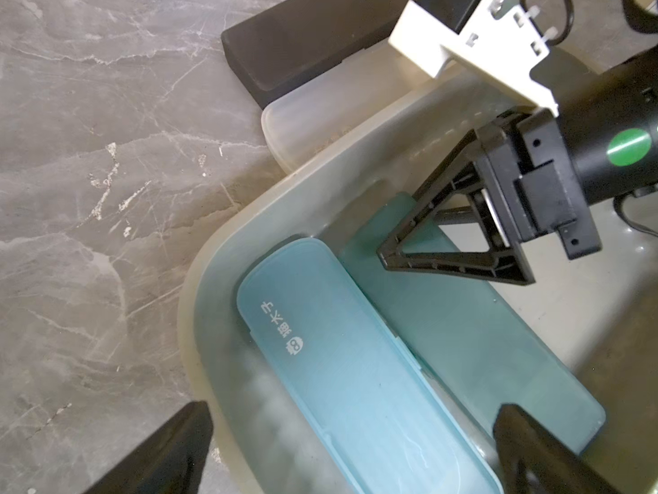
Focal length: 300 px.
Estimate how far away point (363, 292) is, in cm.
21.3
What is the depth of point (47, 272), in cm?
21.3
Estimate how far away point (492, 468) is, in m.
0.194
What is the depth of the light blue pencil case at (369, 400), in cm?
18.4
